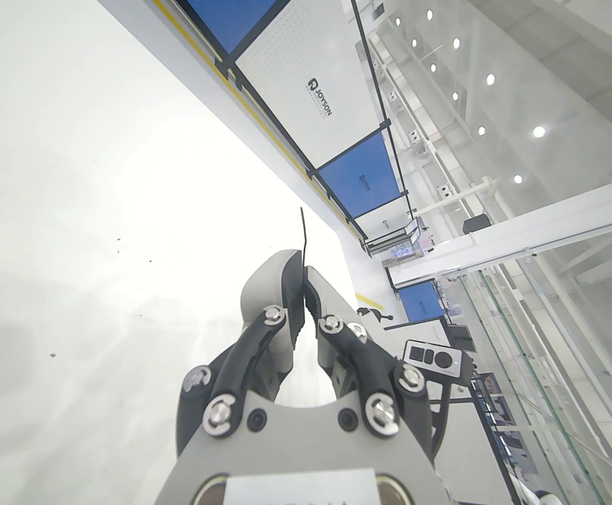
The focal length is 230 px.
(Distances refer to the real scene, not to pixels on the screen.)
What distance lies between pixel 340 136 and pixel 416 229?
6.127ft

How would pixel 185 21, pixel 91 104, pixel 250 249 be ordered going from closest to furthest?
pixel 91 104 < pixel 250 249 < pixel 185 21

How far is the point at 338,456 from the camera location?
5.7cm

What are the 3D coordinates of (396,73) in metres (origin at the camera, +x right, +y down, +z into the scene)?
(2.327, -4.825, 5.292)

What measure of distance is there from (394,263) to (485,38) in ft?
13.036

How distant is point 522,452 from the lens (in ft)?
12.085

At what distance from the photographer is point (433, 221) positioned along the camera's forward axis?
15.788 ft

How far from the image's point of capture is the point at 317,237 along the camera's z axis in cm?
60.2

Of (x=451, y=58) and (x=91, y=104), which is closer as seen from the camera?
(x=91, y=104)

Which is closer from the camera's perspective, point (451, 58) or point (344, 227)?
point (344, 227)

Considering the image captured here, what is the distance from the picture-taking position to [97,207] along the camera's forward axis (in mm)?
177

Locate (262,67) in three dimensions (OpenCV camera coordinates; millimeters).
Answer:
(-332, -1620, 1723)

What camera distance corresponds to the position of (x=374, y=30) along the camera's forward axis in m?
4.731

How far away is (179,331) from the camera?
202mm

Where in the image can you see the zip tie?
(303,229)

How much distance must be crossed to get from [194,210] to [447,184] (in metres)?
5.846

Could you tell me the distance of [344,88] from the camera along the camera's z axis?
185.5 centimetres

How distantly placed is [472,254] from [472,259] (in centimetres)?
8.3
